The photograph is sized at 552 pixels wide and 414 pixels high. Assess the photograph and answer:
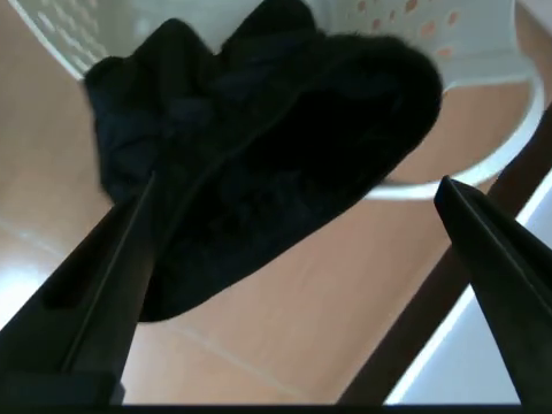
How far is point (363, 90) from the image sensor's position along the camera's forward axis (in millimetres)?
231

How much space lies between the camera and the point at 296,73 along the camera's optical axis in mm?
217

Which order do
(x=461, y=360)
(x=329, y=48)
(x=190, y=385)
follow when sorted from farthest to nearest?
(x=190, y=385) → (x=461, y=360) → (x=329, y=48)

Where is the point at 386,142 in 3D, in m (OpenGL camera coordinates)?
(0.073, 0.042, -0.243)

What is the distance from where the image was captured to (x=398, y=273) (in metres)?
0.681

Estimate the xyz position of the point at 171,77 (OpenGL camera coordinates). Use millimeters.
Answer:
(-67, 84, -242)

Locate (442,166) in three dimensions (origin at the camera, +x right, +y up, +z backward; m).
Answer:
(0.298, 0.073, -0.665)

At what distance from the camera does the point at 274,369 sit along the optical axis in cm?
66.4

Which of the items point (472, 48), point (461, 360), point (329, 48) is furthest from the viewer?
point (461, 360)

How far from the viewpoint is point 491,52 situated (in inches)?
11.83

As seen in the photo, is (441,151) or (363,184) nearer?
(363,184)

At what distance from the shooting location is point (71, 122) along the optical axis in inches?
21.33

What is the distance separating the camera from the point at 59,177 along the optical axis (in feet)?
1.804

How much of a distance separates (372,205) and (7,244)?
0.579m

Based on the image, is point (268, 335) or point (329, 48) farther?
point (268, 335)

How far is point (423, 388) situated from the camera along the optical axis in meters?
0.586

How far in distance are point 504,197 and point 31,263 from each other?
2.612 feet

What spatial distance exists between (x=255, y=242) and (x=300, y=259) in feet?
1.325

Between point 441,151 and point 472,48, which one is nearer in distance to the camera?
point 472,48

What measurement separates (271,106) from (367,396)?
61.5cm

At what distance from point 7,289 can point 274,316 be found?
42.0 cm

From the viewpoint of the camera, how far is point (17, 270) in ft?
1.833

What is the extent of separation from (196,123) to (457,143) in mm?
577
